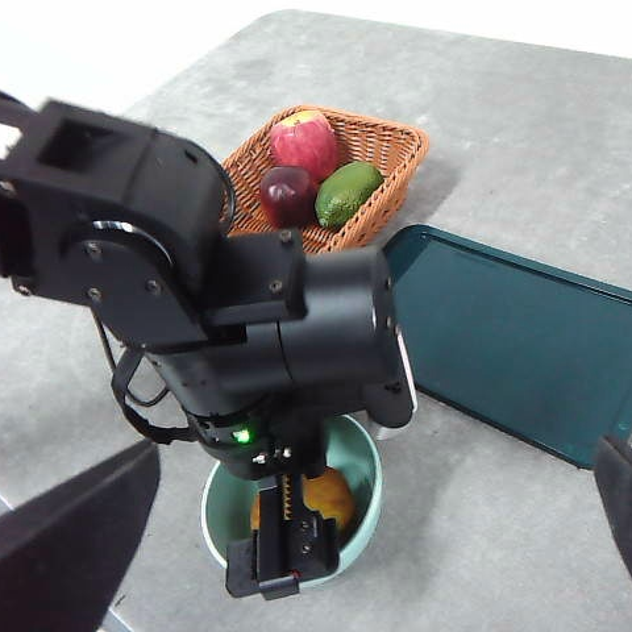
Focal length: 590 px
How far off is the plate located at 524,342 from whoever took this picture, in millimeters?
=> 483 millimeters
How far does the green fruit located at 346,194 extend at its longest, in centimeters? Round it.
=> 8 centimeters
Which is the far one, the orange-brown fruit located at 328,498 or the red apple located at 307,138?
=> The red apple
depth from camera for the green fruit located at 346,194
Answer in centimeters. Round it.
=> 56 centimeters
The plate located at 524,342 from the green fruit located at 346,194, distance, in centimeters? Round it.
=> 22 centimeters
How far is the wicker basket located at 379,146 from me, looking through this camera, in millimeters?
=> 620 millimeters
